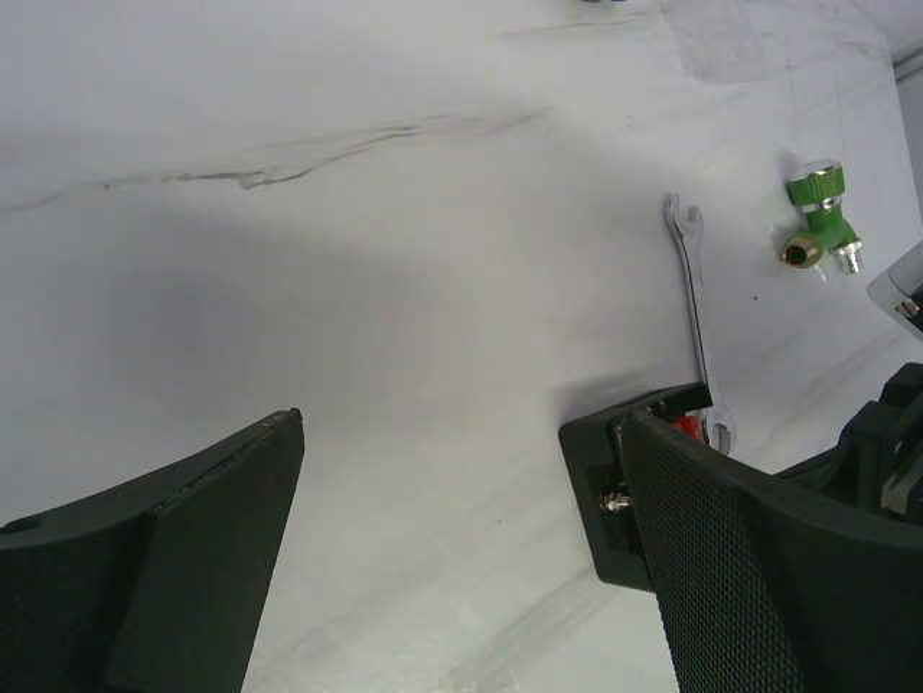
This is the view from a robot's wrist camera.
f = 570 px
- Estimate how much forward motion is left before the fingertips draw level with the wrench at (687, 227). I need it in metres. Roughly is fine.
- Estimated 0.22 metres.
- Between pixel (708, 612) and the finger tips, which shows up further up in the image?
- The finger tips are further up in the image.
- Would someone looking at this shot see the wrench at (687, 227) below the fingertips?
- No.
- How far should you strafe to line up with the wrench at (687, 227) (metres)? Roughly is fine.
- For the wrench at (687, 227): 0.16 metres to the right.
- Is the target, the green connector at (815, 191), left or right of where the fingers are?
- I'm going with right.
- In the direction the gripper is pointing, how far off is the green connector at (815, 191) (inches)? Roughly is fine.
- 12 inches in the pointing direction.
